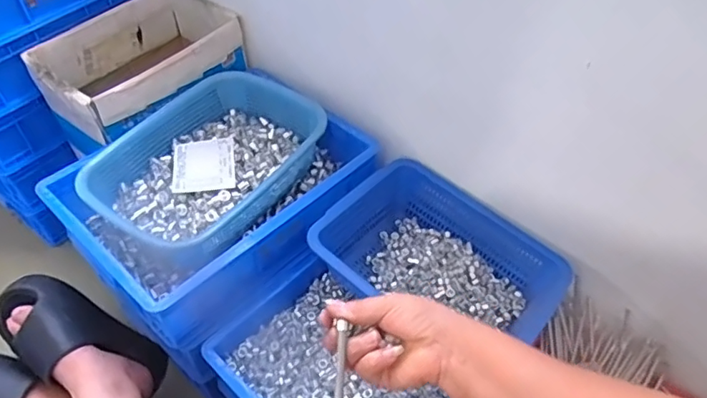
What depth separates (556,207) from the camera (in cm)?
72.7

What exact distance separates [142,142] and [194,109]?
10.5cm

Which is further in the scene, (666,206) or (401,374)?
(666,206)

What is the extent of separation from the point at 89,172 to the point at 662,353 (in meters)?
0.83

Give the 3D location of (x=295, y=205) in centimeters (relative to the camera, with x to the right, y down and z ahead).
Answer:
(-8.4, 0.9, 78.2)

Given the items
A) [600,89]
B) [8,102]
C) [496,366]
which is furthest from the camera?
[8,102]

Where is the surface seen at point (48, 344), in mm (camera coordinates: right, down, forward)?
(-409, 195, 730)

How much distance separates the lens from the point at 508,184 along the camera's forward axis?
766mm

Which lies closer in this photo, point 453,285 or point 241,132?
point 453,285

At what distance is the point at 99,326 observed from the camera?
0.79 metres

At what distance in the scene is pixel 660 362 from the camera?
2.491ft

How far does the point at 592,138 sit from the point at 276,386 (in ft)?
1.67

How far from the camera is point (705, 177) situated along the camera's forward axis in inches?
21.93

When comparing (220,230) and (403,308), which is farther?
(220,230)

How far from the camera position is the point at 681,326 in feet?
2.29

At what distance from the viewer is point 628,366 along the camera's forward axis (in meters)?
0.74

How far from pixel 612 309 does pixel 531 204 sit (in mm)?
185

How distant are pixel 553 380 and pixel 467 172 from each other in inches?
17.26

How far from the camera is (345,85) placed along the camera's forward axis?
90.0 centimetres

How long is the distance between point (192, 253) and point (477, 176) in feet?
1.38

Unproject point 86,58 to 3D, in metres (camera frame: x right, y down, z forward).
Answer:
(-0.456, -0.241, 0.931)

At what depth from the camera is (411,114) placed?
829 millimetres

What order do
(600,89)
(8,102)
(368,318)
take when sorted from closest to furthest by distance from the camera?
(368,318), (600,89), (8,102)
